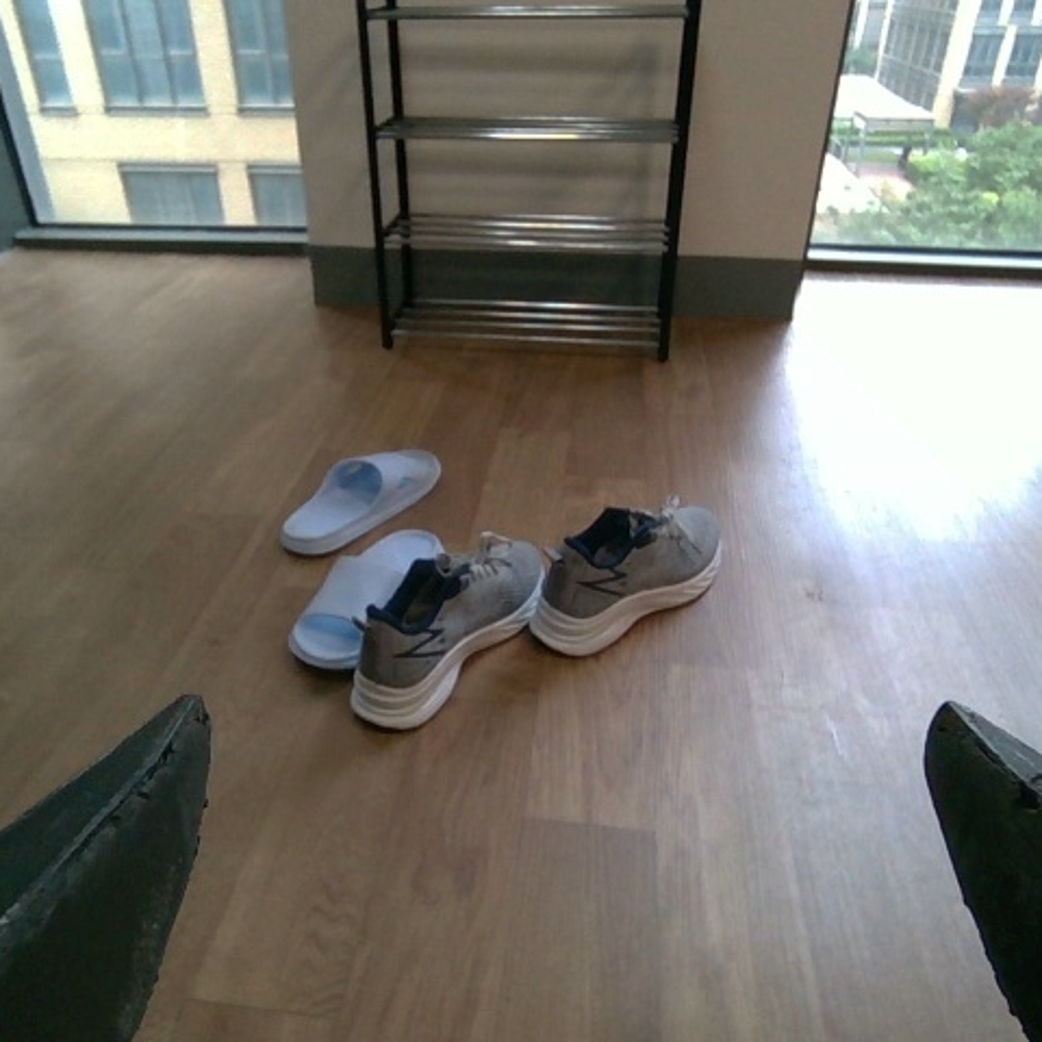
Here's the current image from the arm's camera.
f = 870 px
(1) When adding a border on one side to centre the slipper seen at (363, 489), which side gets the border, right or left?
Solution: Left.
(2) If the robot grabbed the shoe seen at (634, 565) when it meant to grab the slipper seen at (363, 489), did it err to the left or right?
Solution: Right.
